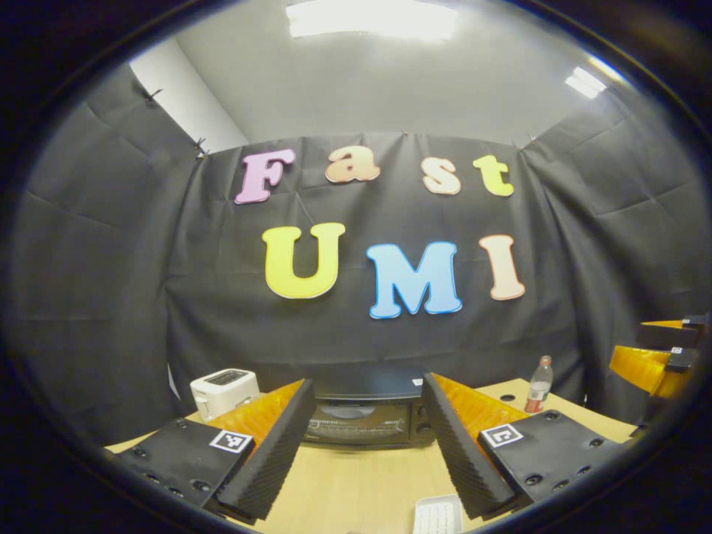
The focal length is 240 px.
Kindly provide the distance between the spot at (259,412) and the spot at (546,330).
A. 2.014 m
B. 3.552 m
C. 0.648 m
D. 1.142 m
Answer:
D. 1.142 m
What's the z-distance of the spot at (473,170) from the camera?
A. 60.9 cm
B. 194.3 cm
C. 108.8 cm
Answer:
C. 108.8 cm
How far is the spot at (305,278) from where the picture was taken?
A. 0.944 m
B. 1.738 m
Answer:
A. 0.944 m
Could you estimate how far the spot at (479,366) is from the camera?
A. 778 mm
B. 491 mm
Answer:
A. 778 mm
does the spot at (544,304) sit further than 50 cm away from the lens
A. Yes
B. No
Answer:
A. Yes
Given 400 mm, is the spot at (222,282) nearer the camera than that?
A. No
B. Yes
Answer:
A. No
